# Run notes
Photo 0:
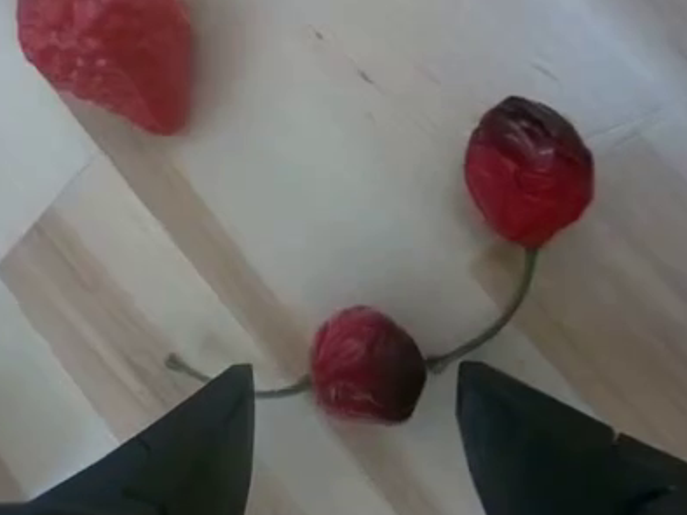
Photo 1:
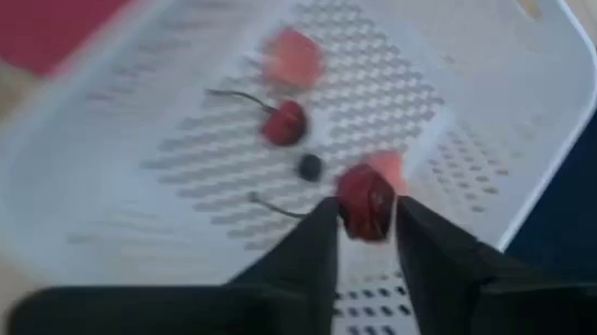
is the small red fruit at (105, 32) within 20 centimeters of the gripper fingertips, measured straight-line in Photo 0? yes
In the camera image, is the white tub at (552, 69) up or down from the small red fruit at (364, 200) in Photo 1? up
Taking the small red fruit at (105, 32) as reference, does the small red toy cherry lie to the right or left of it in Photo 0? right
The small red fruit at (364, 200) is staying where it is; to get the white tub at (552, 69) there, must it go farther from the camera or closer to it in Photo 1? closer
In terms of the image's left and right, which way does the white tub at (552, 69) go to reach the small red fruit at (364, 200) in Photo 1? left
